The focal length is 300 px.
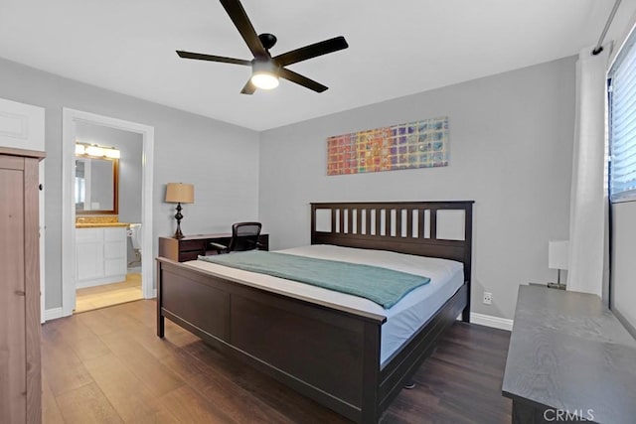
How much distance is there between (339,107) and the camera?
402cm

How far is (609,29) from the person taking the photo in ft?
6.91

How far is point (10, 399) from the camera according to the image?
3.50 ft

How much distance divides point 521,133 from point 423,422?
104 inches

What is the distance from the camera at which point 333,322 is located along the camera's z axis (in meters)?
1.54

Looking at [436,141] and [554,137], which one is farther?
[436,141]

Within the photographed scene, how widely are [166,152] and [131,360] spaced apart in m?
2.68

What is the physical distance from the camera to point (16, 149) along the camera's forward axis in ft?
3.43

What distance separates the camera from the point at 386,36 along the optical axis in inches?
92.1

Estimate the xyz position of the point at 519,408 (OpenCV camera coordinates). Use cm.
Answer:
(59, 58, 88)

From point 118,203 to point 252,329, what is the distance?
447 centimetres

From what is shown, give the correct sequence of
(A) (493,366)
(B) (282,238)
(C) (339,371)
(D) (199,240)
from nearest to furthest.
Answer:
1. (C) (339,371)
2. (A) (493,366)
3. (D) (199,240)
4. (B) (282,238)

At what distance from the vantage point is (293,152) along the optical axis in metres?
4.75

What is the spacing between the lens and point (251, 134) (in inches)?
202

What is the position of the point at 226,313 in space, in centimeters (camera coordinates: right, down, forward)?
(-65, 72, 211)

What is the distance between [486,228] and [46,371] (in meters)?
3.87

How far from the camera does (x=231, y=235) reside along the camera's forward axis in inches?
172

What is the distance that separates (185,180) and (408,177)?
303 centimetres

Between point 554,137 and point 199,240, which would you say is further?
point 199,240

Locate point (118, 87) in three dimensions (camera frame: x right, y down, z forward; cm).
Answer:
(-227, -141, 340)

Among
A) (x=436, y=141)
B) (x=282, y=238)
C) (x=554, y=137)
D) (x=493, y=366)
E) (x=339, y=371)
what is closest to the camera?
(x=339, y=371)

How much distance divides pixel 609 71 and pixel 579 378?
224 cm
